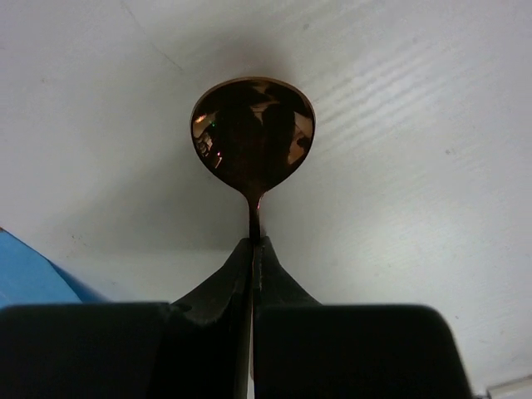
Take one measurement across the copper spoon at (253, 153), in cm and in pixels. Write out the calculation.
Real size ≈ 3.8 cm
Edges: (191, 119), (290, 174)
Size in the image = √((290 - 191)² + (174 - 119)²) = 113 px
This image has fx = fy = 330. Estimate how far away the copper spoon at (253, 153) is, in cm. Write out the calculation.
Distance = focal length · real size / size in the image = 330 · 3.8 / 113 = 11.1 cm
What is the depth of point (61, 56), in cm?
10.0
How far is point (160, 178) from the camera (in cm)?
12.8
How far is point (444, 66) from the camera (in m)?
0.11
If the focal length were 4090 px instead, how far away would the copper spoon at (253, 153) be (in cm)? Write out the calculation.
Distance = focal length · real size / size in the image = 4090 · 3.8 / 113 = 137.5 cm
